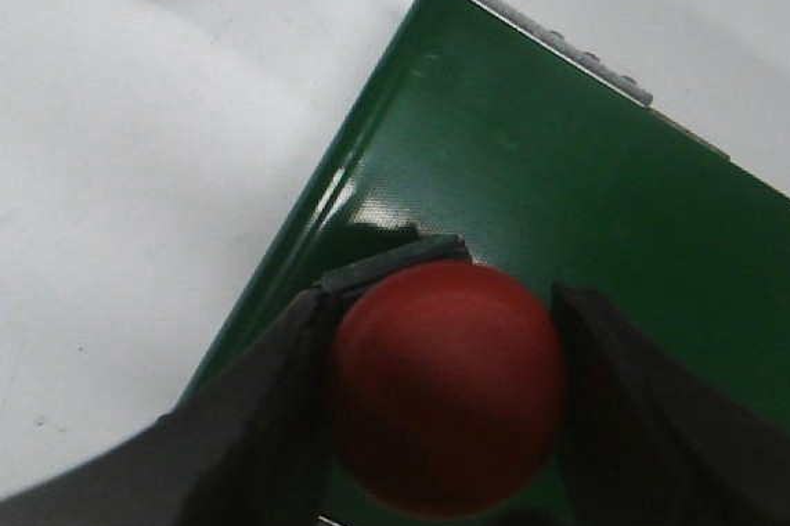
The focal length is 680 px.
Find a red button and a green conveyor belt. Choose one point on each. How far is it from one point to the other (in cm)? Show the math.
Red button: at (447, 388), depth ≈ 10.2 cm
Green conveyor belt: at (596, 211), depth ≈ 20.9 cm
Offset in the image plane ≈ 5.1 cm
Depth offset = 20.9 - 10.2 = 10.7 cm
Distance = √(offset in the image plane² + depth offset²) = √(5.1² + 10.7²) = 11.9 cm
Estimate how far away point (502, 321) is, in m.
0.106
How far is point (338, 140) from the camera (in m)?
0.202
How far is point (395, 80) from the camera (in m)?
0.201
